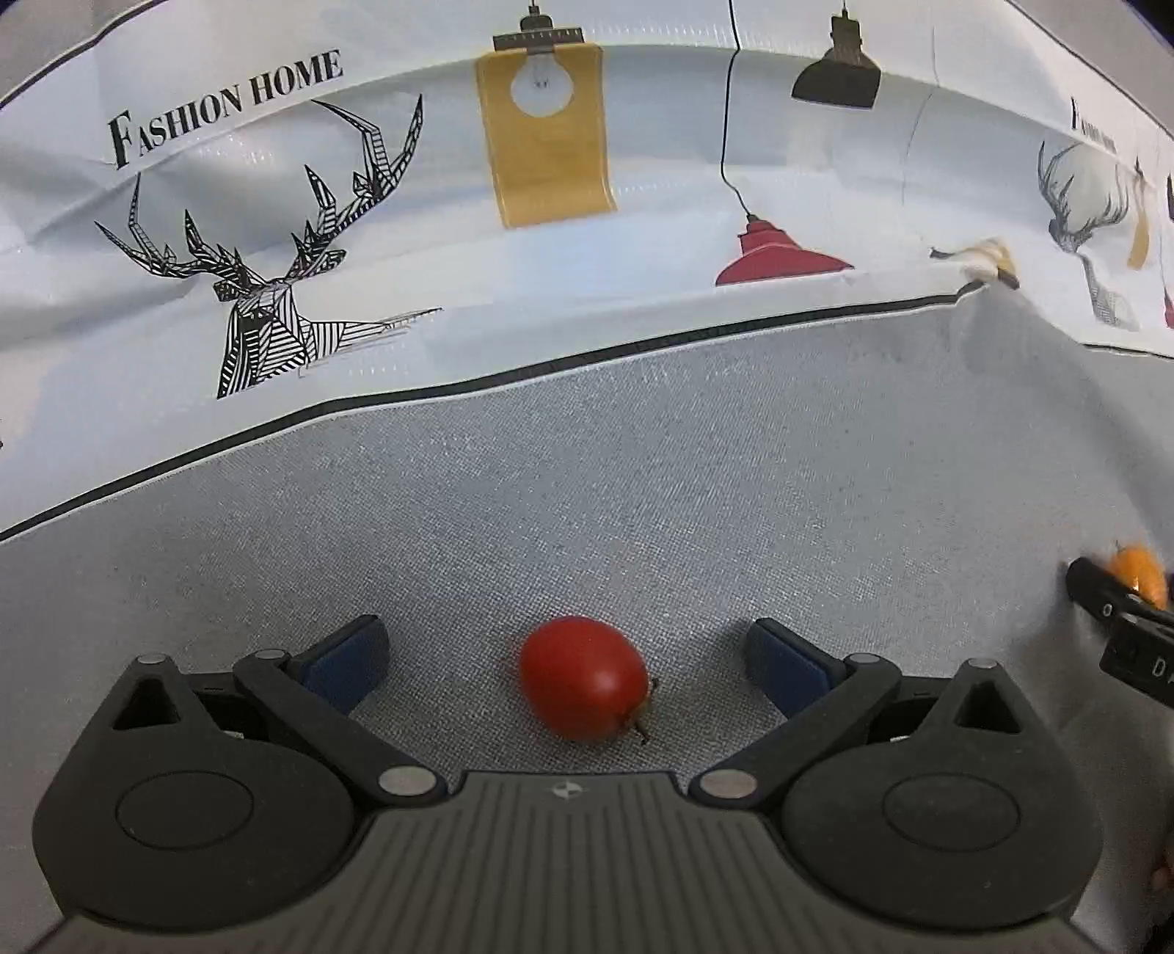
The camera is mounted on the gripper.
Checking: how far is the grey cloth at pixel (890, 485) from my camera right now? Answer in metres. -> 0.169
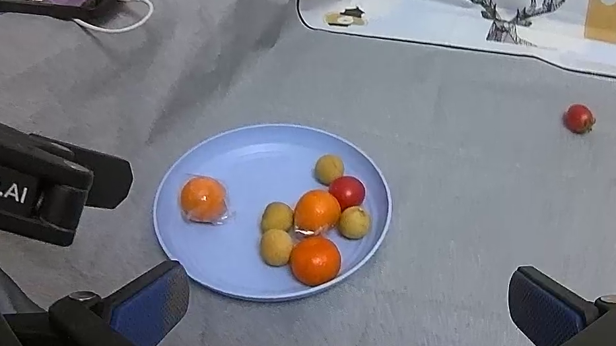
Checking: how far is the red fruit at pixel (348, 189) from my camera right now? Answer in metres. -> 0.409
